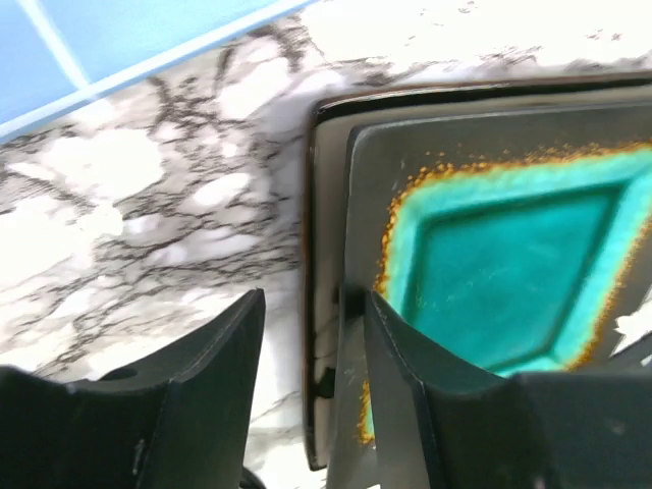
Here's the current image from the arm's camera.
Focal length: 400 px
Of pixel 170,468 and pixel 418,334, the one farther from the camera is pixel 418,334.
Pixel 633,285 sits 23.3 centimetres from the camera.
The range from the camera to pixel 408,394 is 5.6 centimetres.
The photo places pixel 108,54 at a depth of 10.4 centimetres.
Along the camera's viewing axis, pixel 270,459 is 24.3 centimetres out.
